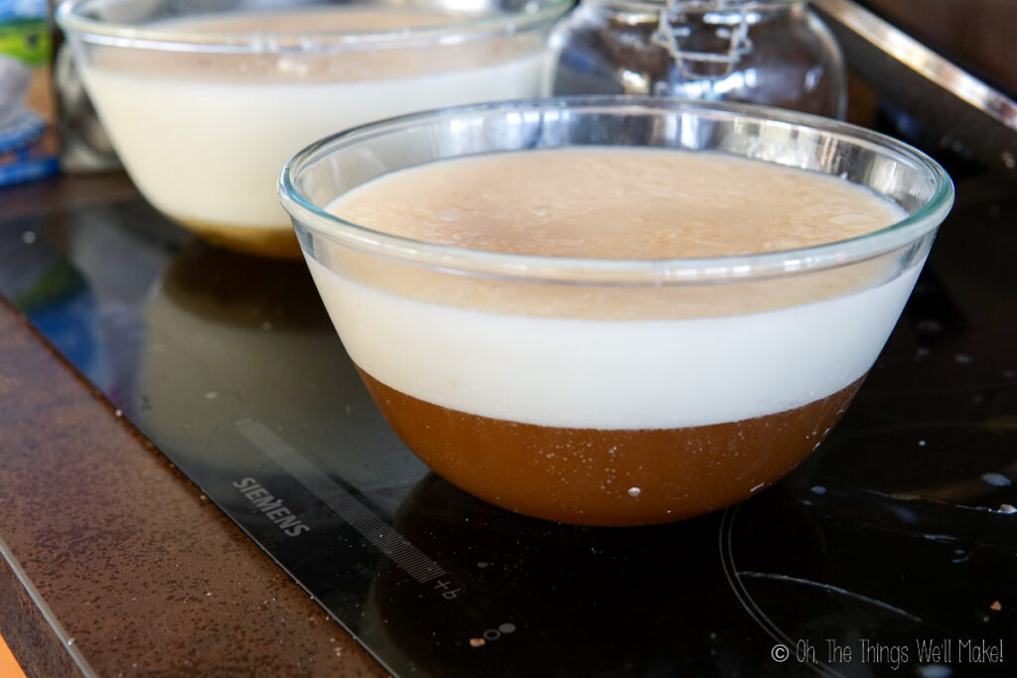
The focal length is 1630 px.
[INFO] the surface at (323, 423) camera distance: 683 mm
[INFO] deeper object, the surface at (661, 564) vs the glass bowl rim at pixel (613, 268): The surface at (661, 564)
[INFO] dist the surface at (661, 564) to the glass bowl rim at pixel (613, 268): 130 mm
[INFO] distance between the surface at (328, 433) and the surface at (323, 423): 11 mm
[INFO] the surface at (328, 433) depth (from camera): 673 mm
